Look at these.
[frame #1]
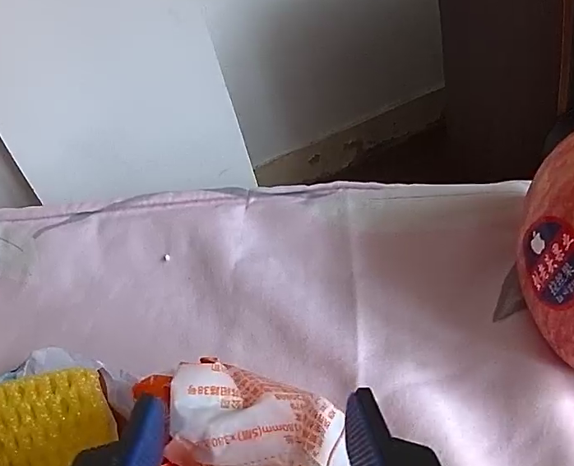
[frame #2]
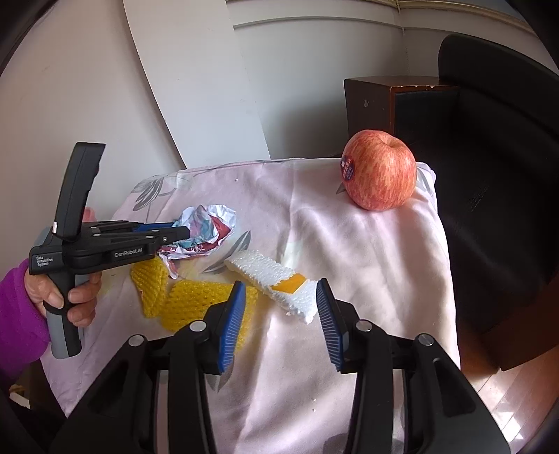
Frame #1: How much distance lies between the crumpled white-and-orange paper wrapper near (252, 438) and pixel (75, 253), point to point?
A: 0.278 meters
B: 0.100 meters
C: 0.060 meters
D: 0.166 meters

D

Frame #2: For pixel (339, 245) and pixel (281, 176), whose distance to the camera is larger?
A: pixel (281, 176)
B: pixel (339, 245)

A

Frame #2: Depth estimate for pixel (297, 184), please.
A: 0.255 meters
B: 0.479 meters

A

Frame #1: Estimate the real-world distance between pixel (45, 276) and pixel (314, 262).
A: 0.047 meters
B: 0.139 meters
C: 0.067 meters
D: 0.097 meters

B

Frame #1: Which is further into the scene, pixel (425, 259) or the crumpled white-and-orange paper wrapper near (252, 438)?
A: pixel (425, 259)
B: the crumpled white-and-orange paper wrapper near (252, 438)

A

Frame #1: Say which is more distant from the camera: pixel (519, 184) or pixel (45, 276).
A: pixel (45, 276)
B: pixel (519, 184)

A

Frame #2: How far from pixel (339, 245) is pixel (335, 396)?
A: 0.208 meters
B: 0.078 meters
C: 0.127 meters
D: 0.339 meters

C

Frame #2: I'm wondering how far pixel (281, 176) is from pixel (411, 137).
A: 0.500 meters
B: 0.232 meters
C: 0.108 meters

A

